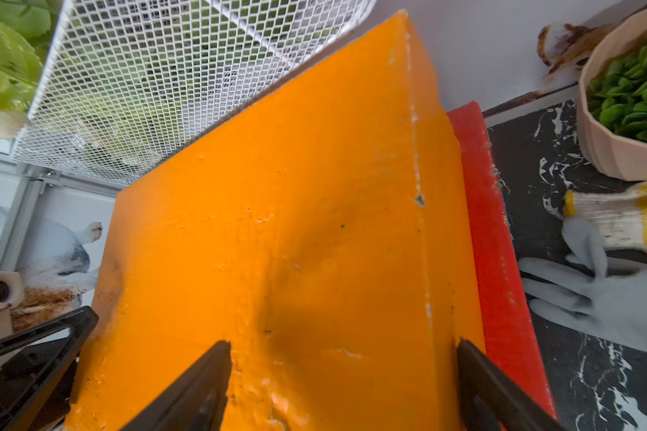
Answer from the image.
Should a hand pushing the yellow knit glove near (x=636, y=228) toward the gripper rest on its right side, camera's view?
=> Yes
Does dragging the yellow knit glove near (x=636, y=228) leftward take it away from the middle of the image?
=> No
With y measured upward from the image's bottom edge, is the y of the yellow knit glove near (x=636, y=228) greater than the y of the grey glove near (x=631, y=297)?
=> Yes
